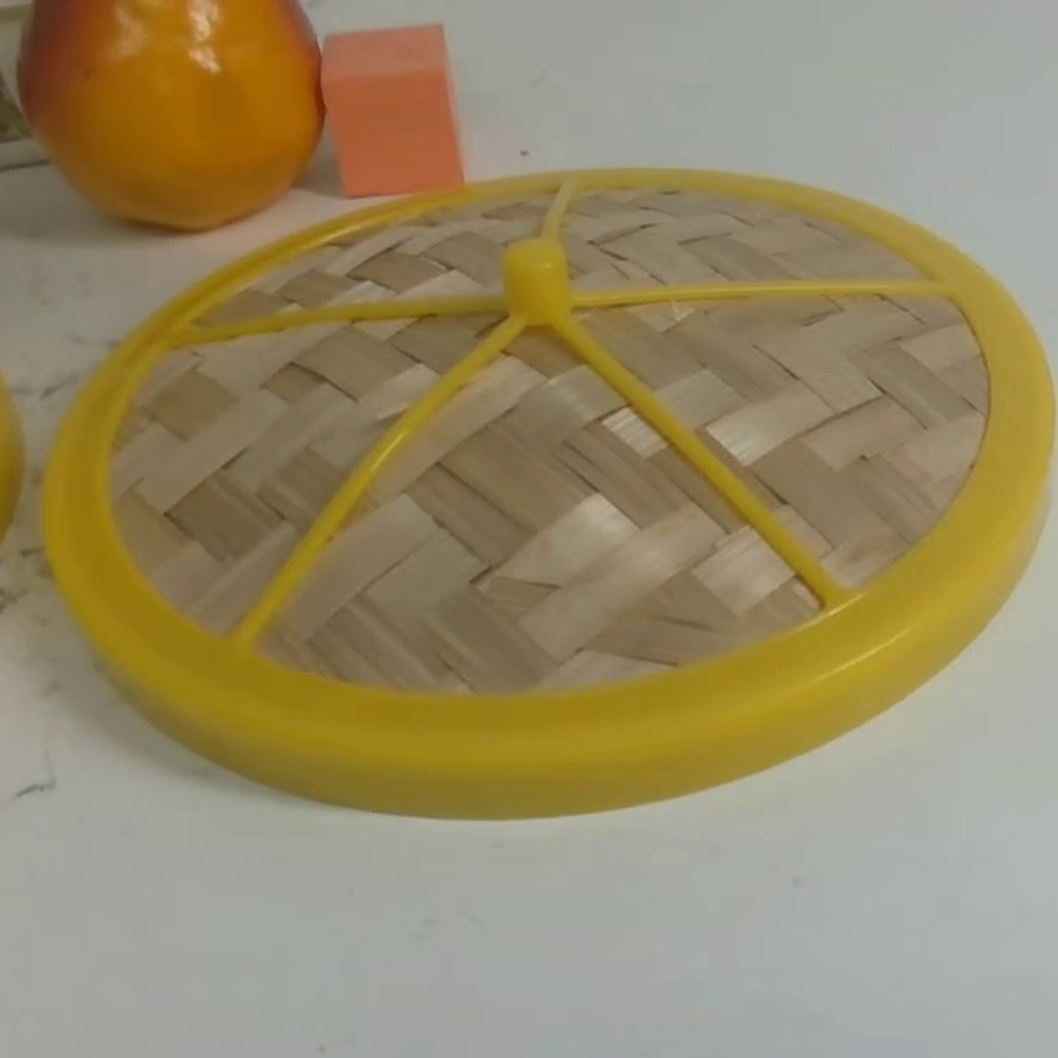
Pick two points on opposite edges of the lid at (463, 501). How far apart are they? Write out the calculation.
True span ≈ 21.1 cm
Endpoints: (46, 538), (1051, 451)
Apparent span = sqrt((1051 - 46)^2 + (538 - 451)^2) = 1009 px
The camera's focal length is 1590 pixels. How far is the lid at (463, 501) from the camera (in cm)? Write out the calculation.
Distance = focal length * true span / apparent span = 1590 * 21.1 / 1009 = 33.2 cm
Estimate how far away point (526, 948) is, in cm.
27.0
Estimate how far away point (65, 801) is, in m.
0.303
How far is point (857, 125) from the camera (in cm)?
49.0
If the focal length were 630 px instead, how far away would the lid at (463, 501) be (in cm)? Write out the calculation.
Distance = focal length * true span / apparent span = 630 * 21.1 / 1009 = 13.2 cm
